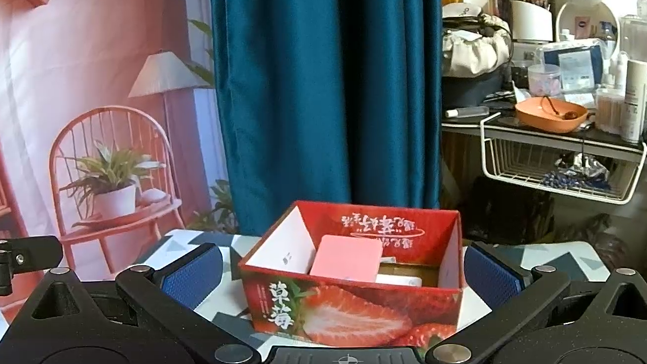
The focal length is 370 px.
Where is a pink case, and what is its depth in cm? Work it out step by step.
Position in the image: (342, 257)
Opposite edges: (315, 253), (380, 261)
Size in the image = √((380 - 315)² + (261 - 253)²) = 65 px
True size ≈ 10.7 cm
Depth = focal length · true size / size in the image = 370 · 10.7 / 65 = 60.9 cm
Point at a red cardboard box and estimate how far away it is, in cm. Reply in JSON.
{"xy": [329, 311], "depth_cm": 47.0}
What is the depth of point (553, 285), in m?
0.074
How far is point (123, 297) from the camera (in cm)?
7.3
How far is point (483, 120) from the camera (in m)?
0.728
